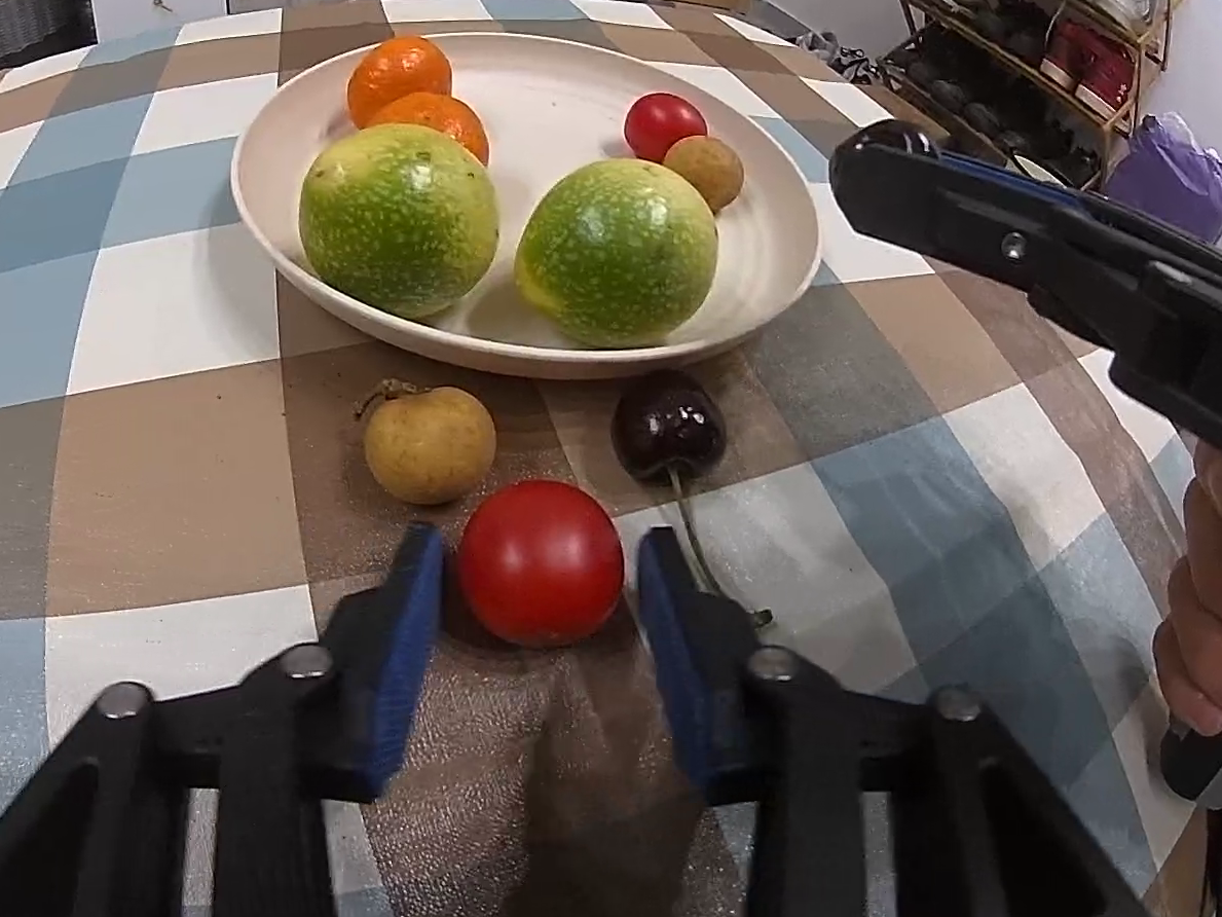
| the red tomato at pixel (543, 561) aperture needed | 3.0 centimeters. |
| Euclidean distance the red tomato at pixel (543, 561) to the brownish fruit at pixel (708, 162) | 15.7 centimeters. |
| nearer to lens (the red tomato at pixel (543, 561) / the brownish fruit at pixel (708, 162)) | The red tomato. |
